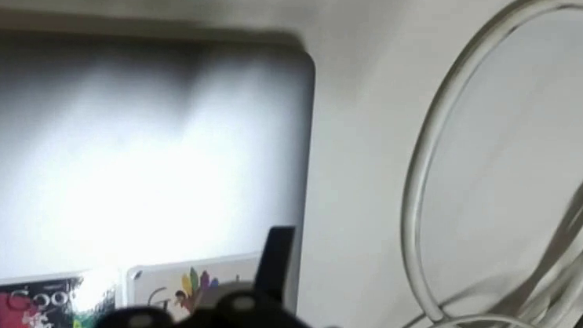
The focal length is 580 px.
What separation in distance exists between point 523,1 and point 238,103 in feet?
0.49

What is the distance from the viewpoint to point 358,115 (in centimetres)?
26.9

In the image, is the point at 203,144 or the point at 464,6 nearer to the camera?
the point at 203,144

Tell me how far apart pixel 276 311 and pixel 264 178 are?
148 mm

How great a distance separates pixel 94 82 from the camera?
8.89 inches

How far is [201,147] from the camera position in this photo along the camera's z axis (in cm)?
24.6

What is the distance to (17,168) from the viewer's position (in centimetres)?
22.8

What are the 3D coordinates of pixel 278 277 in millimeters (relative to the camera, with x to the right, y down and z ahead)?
(-3, 25, 128)

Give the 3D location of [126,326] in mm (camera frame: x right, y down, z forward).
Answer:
(-30, 30, 107)

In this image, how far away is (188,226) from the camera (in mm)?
256

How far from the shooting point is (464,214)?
1.012ft

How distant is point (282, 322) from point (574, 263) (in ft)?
0.91

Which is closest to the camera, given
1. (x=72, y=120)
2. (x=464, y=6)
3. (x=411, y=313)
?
(x=72, y=120)

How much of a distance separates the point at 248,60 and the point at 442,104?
0.325 feet

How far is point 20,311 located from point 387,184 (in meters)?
0.17

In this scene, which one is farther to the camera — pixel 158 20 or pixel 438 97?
pixel 438 97

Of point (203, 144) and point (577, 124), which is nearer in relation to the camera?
point (203, 144)

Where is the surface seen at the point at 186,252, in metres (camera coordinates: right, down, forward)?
(-0.046, 0.039, 0.259)

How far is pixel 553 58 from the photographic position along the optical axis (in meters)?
0.29

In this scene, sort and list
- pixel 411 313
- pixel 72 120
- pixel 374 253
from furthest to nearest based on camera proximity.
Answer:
1. pixel 411 313
2. pixel 374 253
3. pixel 72 120

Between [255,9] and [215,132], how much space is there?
5.3cm

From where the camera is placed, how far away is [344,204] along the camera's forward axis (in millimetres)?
284

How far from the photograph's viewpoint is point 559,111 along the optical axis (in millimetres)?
305
